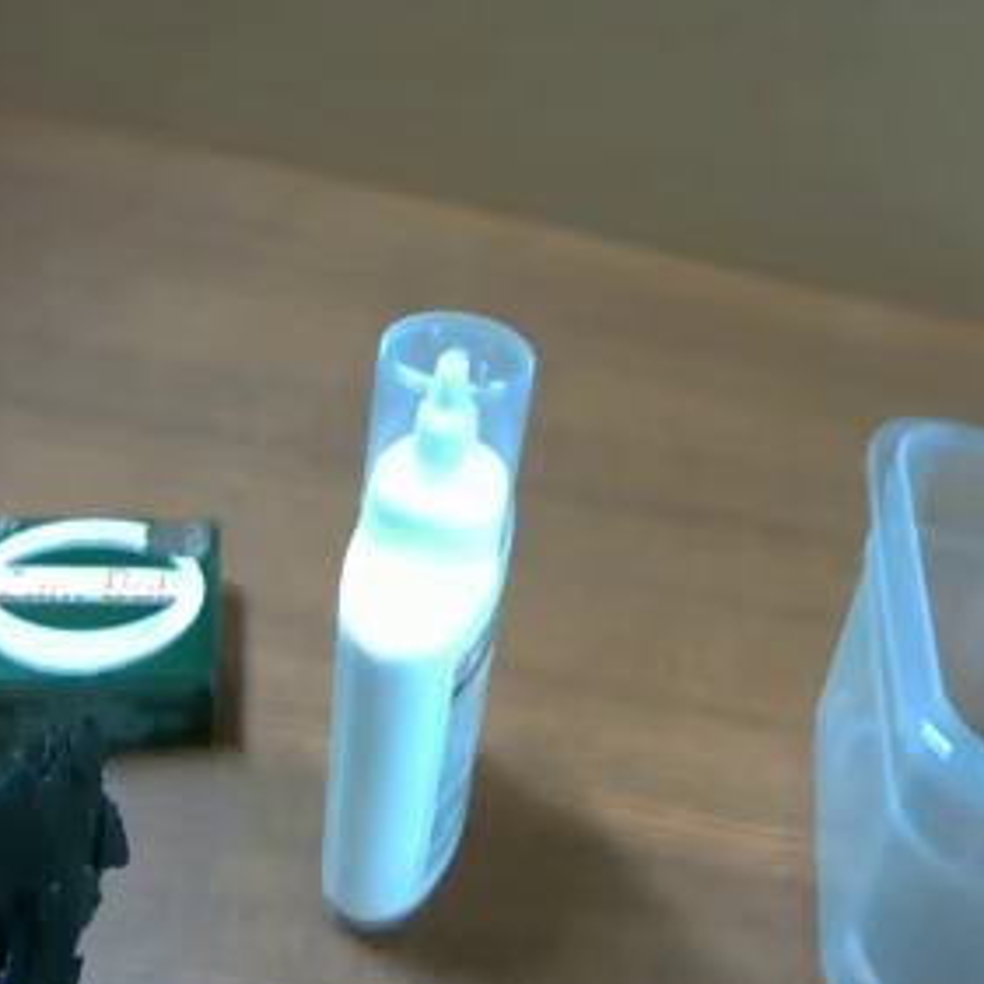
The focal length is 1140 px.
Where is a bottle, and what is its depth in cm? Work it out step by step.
Position in the image: (428, 551)
Endpoints: (340, 608), (492, 633)
Span in the image = sqrt((492 - 340)^2 + (633 - 608)^2) = 154 px
True span: about 2.9 cm
Distance = focal length * true span / span in the image = 1140 * 2.9 / 154 = 21.5 cm
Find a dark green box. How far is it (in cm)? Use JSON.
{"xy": [78, 635], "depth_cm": 27.7}
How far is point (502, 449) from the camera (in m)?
0.216
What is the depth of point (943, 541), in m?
0.319
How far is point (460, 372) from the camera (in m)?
0.207
